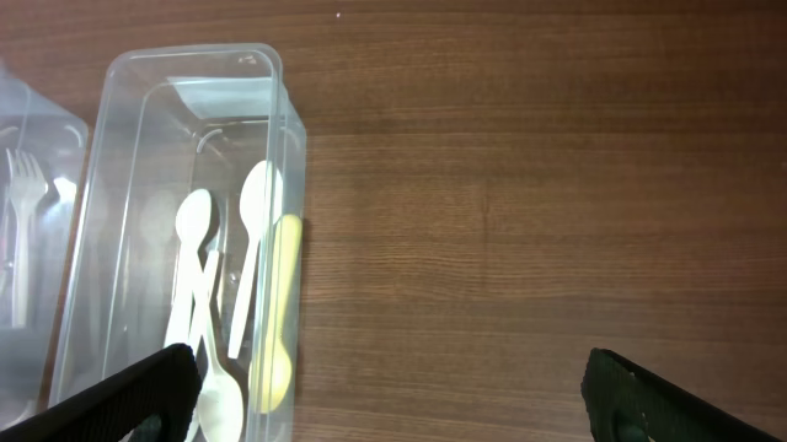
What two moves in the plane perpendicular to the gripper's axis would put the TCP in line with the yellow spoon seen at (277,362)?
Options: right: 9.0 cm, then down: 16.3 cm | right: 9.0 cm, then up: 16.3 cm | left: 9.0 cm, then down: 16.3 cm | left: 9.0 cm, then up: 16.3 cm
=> left: 9.0 cm, then down: 16.3 cm
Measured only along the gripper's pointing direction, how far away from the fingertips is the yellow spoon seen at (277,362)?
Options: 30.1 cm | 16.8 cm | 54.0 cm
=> 16.8 cm
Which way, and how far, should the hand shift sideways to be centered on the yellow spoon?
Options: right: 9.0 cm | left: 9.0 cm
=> left: 9.0 cm
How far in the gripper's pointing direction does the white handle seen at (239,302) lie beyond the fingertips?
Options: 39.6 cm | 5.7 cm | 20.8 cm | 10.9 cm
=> 20.8 cm
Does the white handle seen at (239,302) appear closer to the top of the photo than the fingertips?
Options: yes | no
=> yes
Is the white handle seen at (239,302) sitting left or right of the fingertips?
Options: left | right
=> left
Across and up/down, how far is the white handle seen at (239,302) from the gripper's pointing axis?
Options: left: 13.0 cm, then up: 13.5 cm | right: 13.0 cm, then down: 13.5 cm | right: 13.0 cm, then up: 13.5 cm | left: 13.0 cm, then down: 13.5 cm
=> left: 13.0 cm, then down: 13.5 cm
